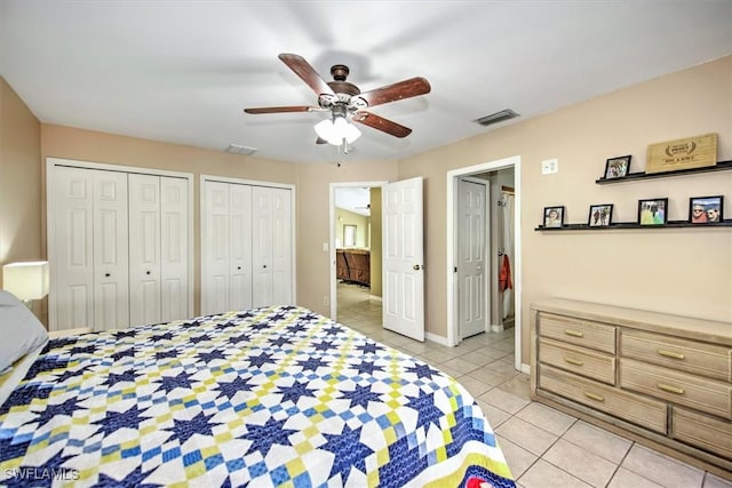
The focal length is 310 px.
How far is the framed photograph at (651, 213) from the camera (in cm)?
213.7
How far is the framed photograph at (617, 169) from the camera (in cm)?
231.8
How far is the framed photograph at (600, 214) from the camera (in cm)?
240.4
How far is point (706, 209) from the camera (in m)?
1.935
